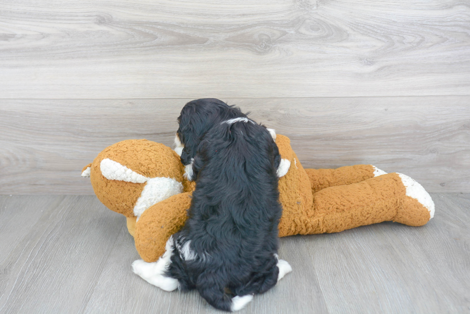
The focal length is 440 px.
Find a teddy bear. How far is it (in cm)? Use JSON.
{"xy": [300, 194], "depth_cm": 79.7}
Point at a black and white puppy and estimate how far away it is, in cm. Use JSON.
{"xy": [227, 220], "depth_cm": 66.2}
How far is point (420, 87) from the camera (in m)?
0.929
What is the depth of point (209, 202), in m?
0.672
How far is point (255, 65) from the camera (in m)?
0.907
